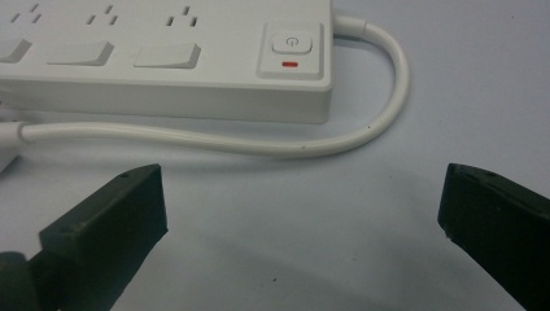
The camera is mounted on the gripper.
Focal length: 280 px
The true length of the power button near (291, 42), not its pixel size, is 2 centimetres.
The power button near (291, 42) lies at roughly 13 centimetres from the camera.
